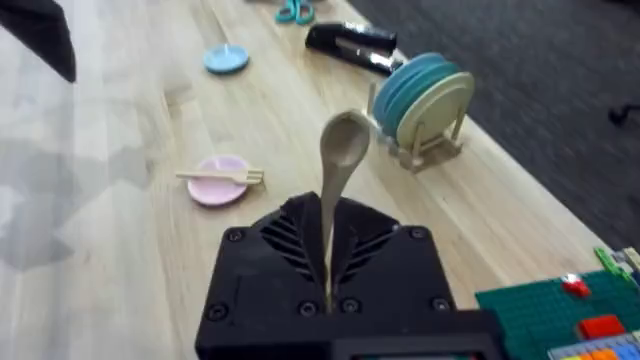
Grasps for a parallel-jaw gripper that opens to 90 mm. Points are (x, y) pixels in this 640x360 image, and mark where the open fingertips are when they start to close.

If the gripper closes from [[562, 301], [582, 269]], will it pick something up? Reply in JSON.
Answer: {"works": true}

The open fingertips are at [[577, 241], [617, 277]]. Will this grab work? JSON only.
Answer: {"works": false, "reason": "misses"}

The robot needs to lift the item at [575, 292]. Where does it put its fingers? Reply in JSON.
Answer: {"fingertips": [[555, 269], [598, 307]]}

